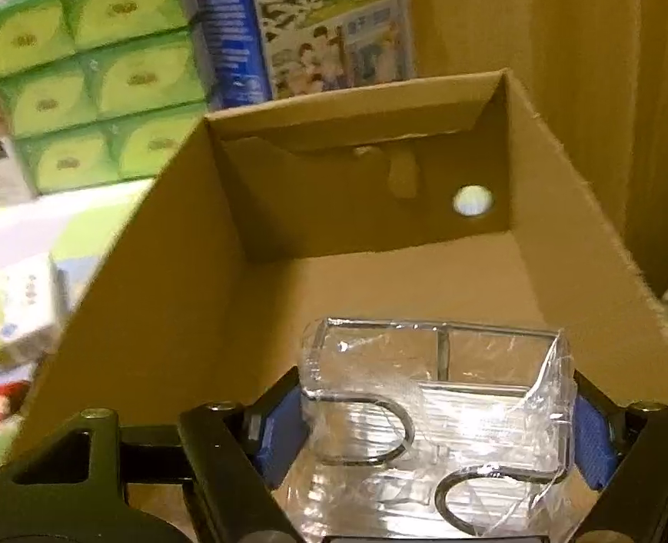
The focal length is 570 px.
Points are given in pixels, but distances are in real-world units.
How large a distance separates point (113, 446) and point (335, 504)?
0.05 meters

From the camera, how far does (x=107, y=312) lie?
24.6 cm

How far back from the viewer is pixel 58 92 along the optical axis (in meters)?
0.57

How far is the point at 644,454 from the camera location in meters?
0.07

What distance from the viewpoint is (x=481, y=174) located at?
39.4cm

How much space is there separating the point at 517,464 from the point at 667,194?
2.744 ft

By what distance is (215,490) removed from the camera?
0.240 ft

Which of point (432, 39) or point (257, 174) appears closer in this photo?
point (257, 174)

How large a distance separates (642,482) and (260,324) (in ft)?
1.12

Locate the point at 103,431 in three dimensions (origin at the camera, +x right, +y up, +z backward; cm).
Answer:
(-3.7, -2.5, -8.5)

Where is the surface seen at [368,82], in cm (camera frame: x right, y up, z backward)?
(3.6, 21.7, -64.3)

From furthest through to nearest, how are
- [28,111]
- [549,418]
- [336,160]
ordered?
[28,111] > [336,160] > [549,418]

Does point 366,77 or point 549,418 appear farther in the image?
point 366,77

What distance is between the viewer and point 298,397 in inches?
4.85

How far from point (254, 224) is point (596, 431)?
1.165ft

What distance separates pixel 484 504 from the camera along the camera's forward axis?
0.11 m

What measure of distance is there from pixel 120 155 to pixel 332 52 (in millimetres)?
264

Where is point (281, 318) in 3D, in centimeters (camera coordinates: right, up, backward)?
(-3.6, -3.2, -39.7)

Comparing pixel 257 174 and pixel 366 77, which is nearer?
pixel 257 174

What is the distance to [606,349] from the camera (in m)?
0.21

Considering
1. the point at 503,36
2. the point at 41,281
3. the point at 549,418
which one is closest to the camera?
the point at 549,418

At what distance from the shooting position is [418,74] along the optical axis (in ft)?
2.23

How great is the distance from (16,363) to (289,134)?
0.28 metres
